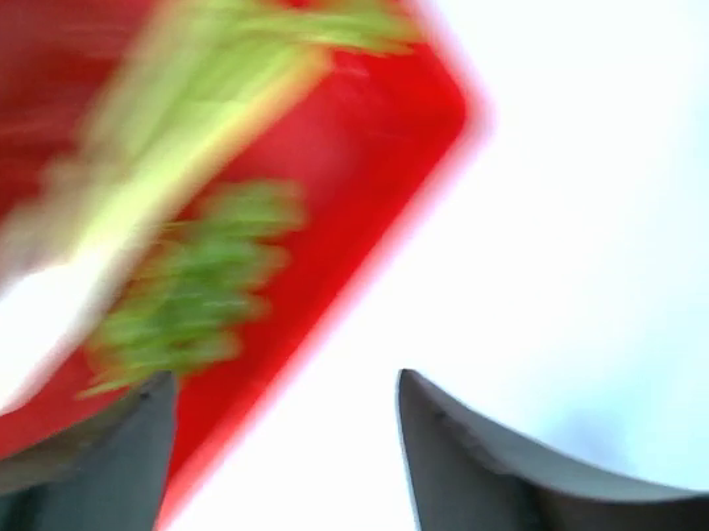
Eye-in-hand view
Input: what's the side-to-side gap from the fingers to the pale stalk vegetable @ x=63, y=297
Give it in mm.
Output: Left: 109 millimetres.
Input: Please report the distance between the lens and the pale stalk vegetable @ x=63, y=297. Give it in mm.
Output: About 249 millimetres.
